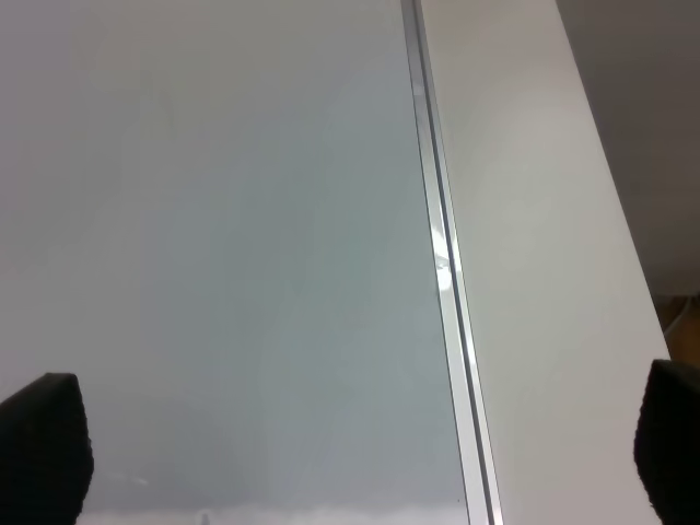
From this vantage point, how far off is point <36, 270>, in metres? Approximately 0.406 metres
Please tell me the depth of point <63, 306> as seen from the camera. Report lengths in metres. Approximately 0.396 metres
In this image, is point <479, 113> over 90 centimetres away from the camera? No
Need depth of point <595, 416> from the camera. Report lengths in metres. Approximately 0.397 metres
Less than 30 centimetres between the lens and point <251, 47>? No
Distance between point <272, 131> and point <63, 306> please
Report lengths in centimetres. Approximately 19.0 centimetres
